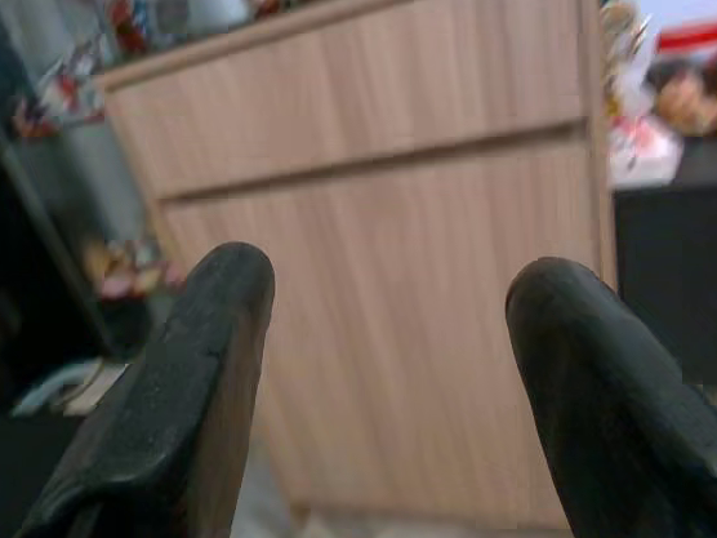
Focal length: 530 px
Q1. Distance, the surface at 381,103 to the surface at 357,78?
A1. About 3.6 cm.

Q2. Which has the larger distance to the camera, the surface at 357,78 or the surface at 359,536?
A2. My answer is the surface at 359,536.

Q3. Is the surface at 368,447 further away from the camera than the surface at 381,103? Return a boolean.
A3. True

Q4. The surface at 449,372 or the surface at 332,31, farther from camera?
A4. It would be the surface at 449,372.

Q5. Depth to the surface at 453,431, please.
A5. 77.3 cm, roughly.

